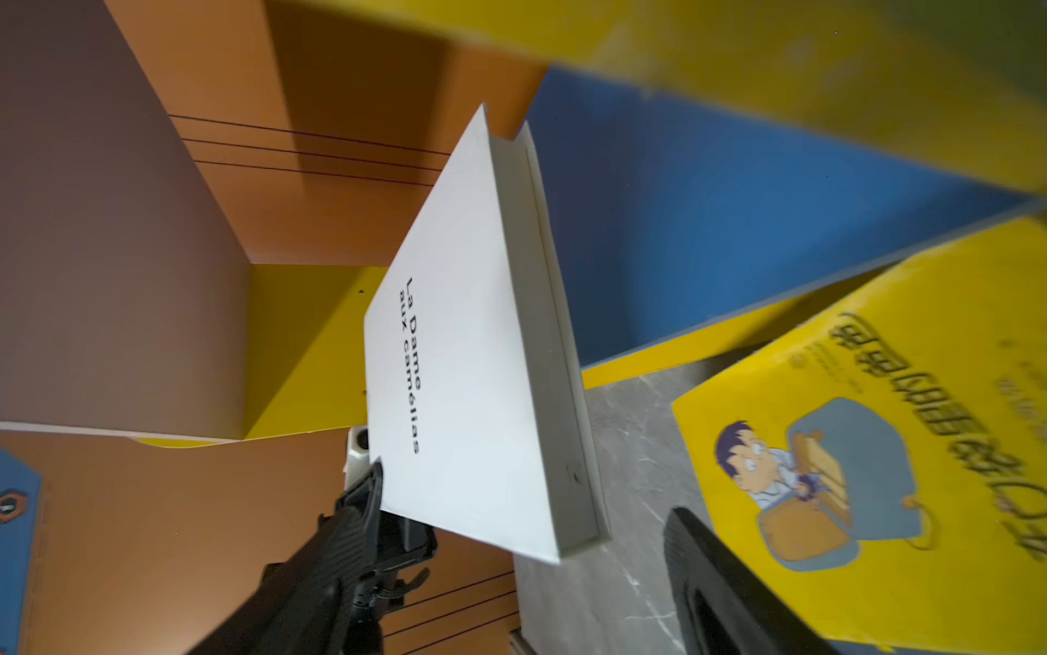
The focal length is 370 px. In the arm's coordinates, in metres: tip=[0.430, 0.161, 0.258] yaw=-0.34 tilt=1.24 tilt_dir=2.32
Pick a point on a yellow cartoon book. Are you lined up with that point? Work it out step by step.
Yellow cartoon book: pixel (867, 440)
Spot straight below the gripper: (915, 431)
Offset right in the image: about -0.017 m
Offset up in the image: about -0.009 m
Image right, in the arm's axes = (cos(yaw), sin(yaw)) = (cos(-0.34), sin(-0.34)) = (0.943, -0.333)
Image up, in the arm's axes = (-sin(yaw), cos(yaw)) = (0.333, 0.943)
Move = offset right * image right + offset up * image up = -0.017 * (0.943, -0.333) + (-0.009) * (0.333, 0.943) = (-0.019, -0.003) m
Target = tip + move = (0.430, 0.161) + (-0.019, -0.003) = (0.411, 0.158) m
Distance to move = sqrt((-0.019)^2 + (-0.003)^2) = 0.019 m
Lined up (within 0.02 m)? 0.019 < 0.02, so yes
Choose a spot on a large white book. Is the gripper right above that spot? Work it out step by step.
Large white book: pixel (477, 419)
Spot straight below the gripper: (915, 431)
Offset right in the image: about -0.064 m
Offset up in the image: about 0.009 m
Image right, in the arm's axes = (cos(yaw), sin(yaw)) = (cos(-0.34), sin(-0.34)) = (0.943, -0.333)
Image up, in the arm's axes = (-sin(yaw), cos(yaw)) = (0.333, 0.943)
Move = offset right * image right + offset up * image up = -0.064 * (0.943, -0.333) + 0.009 * (0.333, 0.943) = (-0.057, 0.030) m
Target = tip + move = (0.430, 0.161) + (-0.057, 0.030) = (0.373, 0.191) m
Distance to move = sqrt((-0.057)^2 + 0.030^2) = 0.064 m
Lined up (within 0.02 m)? 0.064 >= 0.02, so no
